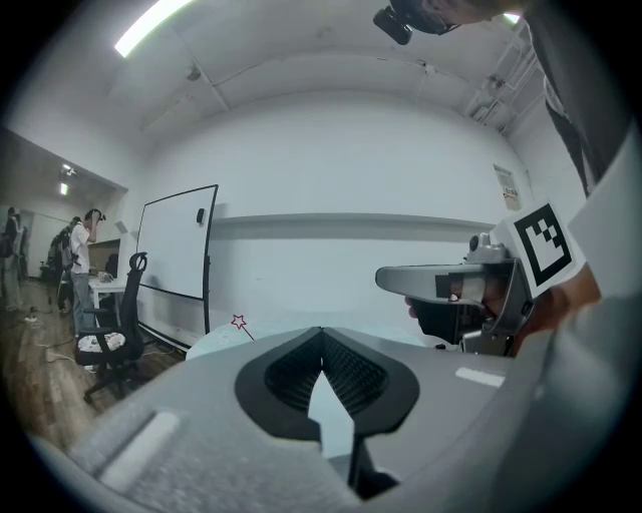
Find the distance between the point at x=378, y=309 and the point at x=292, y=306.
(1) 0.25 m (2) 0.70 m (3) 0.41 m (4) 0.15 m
2

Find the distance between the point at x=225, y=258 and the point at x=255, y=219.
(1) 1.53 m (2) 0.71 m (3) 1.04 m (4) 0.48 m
4

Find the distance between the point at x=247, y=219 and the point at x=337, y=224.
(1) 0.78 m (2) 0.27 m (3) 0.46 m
1

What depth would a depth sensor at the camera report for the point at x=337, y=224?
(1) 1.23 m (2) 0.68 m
1

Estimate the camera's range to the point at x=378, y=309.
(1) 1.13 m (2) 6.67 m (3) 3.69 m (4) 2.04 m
1

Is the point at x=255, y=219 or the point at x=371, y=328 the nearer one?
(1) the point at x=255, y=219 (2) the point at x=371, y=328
2

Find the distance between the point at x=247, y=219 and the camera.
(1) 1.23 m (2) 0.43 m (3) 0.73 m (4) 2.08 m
1

